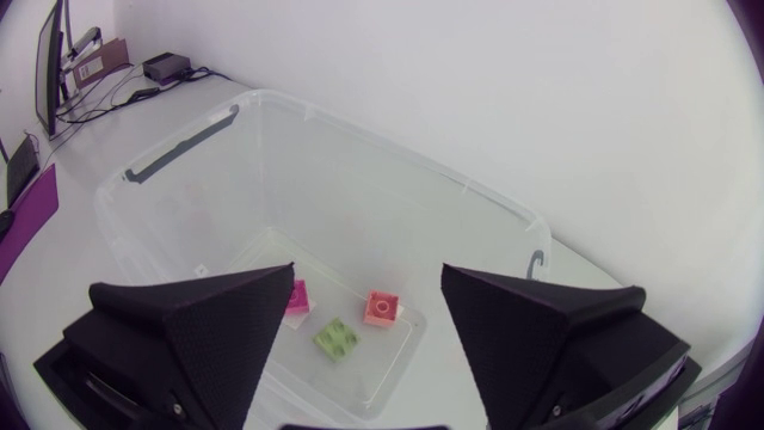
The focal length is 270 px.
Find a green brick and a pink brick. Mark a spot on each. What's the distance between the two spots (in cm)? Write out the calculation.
Green brick: pixel (336, 339), depth ~ 23.9 cm
Pink brick: pixel (380, 312), depth ~ 26.2 cm
Offset in the image plane ~ 4.8 cm
Depth offset = 26.2 - 23.9 = 2.3 cm
Distance = sqrt(offset in the image plane**2 + depth offset**2) = sqrt(4.8**2 + 2.3**2) = 5.3 cm
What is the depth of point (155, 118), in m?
0.477
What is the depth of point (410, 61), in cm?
39.7
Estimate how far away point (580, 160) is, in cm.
32.9
